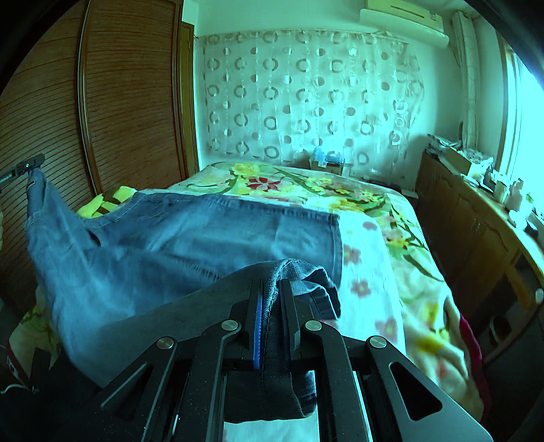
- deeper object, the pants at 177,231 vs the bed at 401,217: the bed
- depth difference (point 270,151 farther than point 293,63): 1.9ft
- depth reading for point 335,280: 1.0ft
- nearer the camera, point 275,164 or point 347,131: point 347,131
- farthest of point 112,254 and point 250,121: point 250,121
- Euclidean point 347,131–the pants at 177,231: 6.3ft
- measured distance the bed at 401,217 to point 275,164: 4.8ft
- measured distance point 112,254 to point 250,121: 6.7ft
